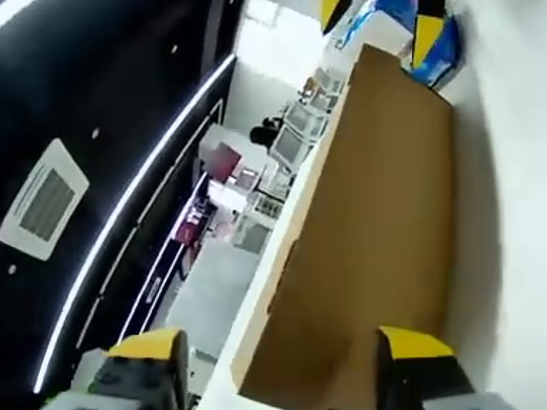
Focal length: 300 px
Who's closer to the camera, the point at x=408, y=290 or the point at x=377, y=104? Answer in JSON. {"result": "point at x=408, y=290"}
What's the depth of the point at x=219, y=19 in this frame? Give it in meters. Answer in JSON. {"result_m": 4.059}
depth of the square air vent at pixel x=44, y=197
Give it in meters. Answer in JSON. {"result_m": 2.018}
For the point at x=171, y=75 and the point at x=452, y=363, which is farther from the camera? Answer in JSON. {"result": "point at x=171, y=75"}
